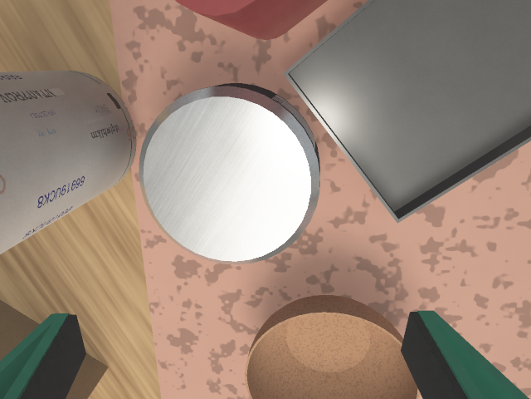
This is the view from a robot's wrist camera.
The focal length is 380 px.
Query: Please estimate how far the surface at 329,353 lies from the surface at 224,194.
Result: 13 centimeters
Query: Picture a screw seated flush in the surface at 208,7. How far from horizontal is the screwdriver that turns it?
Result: 90 deg
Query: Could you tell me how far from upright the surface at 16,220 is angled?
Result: 0 deg
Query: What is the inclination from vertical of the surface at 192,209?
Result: 90 deg
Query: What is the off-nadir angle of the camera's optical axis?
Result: 20 deg
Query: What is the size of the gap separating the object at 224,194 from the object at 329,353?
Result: 3 centimeters
